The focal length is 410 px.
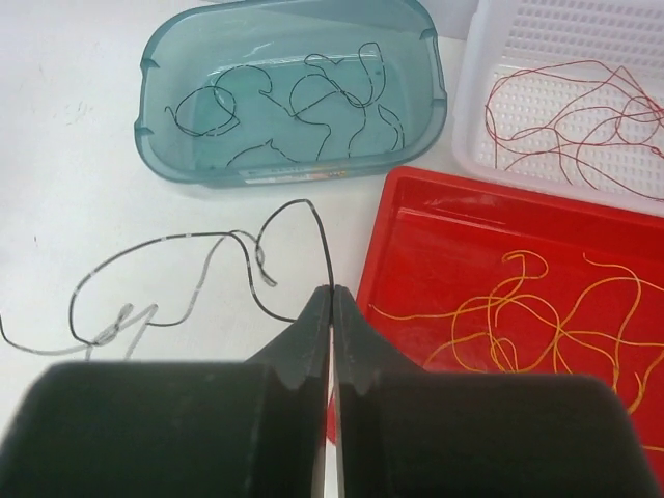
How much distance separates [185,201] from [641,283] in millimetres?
566

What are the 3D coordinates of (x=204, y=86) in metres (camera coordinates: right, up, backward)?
(-0.186, 0.244, -0.584)

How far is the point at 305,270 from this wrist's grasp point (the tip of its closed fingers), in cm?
35.2

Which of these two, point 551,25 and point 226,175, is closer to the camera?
point 226,175

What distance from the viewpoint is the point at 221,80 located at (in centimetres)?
58.8

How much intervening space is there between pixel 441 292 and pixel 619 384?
0.686 feet

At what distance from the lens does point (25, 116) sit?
0.60m

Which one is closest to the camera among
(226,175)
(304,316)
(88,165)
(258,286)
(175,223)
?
(304,316)

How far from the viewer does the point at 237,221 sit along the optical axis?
1.725 ft

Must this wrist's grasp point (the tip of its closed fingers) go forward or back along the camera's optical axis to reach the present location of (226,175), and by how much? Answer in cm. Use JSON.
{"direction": "forward", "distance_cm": 31.2}

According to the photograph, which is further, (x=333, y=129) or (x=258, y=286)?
(x=333, y=129)

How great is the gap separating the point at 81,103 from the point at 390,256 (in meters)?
0.52

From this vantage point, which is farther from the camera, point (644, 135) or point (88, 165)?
point (88, 165)

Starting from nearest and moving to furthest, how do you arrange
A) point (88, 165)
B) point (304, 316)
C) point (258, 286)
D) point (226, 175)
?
point (304, 316) < point (226, 175) < point (258, 286) < point (88, 165)

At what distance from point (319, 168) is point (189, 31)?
0.28 metres

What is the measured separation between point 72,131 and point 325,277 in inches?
17.26

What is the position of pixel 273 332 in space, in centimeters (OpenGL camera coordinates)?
(-7.1, -9.3, -48.1)

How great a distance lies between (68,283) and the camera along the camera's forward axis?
0.52 meters

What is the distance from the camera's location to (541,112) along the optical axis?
527 millimetres

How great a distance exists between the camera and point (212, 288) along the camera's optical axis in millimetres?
502

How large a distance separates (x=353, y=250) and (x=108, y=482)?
1.563 feet

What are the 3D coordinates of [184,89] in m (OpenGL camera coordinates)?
(-0.207, 0.228, -0.557)

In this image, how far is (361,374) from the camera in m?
0.07

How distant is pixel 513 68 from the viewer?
54.9 centimetres

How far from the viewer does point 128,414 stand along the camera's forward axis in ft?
0.10

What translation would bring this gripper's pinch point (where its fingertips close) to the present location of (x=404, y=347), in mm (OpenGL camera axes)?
(82, -88, -310)

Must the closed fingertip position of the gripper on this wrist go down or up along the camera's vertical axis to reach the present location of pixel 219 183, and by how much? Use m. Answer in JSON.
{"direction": "up", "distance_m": 0.101}
